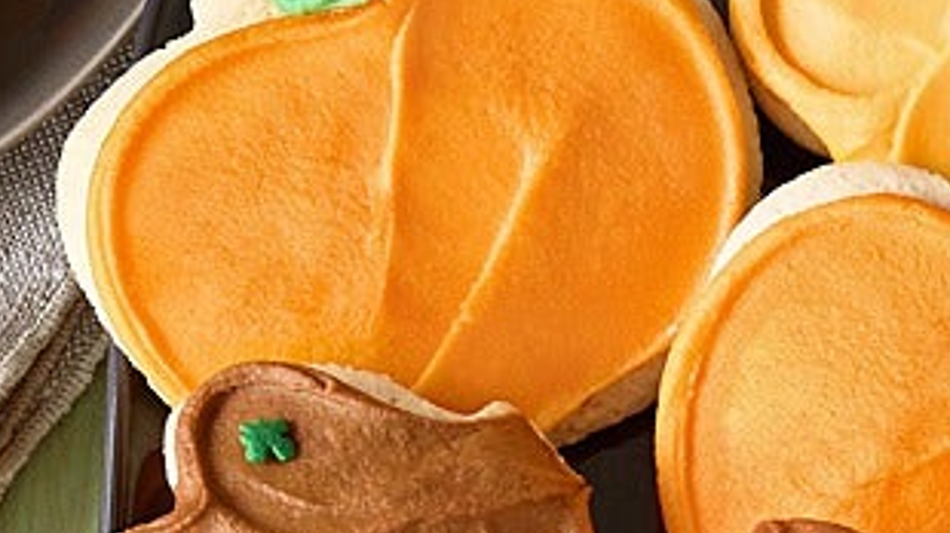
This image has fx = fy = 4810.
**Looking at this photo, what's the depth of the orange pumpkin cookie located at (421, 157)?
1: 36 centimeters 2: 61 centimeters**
2

